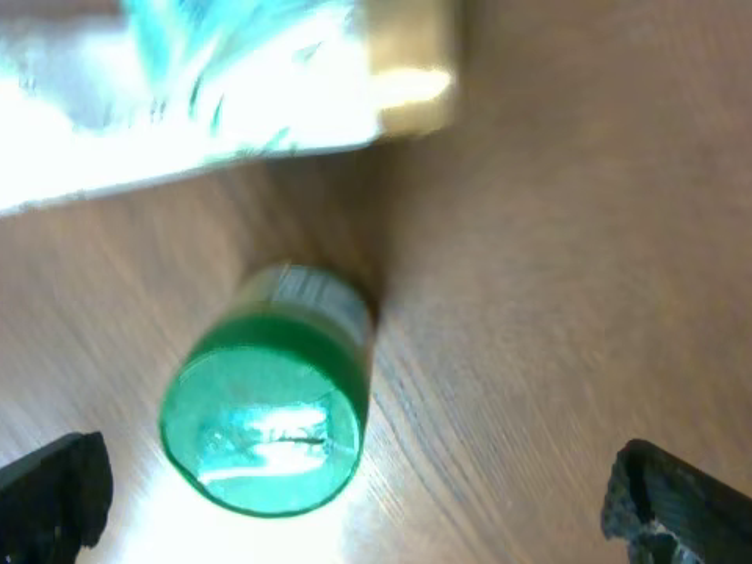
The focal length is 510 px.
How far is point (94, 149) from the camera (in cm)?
17.5
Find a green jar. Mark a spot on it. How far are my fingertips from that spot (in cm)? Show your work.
Where the fingertips would meet: pixel (348, 467), depth ≈ 9.5 cm
Green jar: pixel (265, 404), depth ≈ 15.5 cm
Forward = object depth - fingertip depth = 15.5 - 9.5 = 6.0 cm
Right of the fingertips ≈ -2.5 cm
Down from the fingertips ≈ 0.3 cm
Total distance = sqrt(forward^2 + right^2 + down^2) = sqrt(6.0^2 + (-2.5)^2 + 0.3^2) = 6.5 cm
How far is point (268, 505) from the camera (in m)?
0.165
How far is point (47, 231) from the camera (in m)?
0.232
